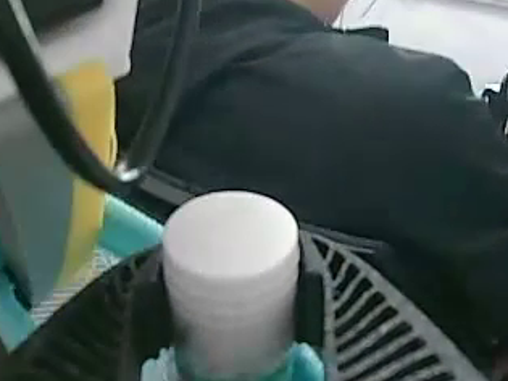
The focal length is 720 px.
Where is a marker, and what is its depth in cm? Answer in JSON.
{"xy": [233, 259], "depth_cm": 11.5}
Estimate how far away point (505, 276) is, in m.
0.613
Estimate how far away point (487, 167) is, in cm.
61.6
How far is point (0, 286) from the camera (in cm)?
16.7
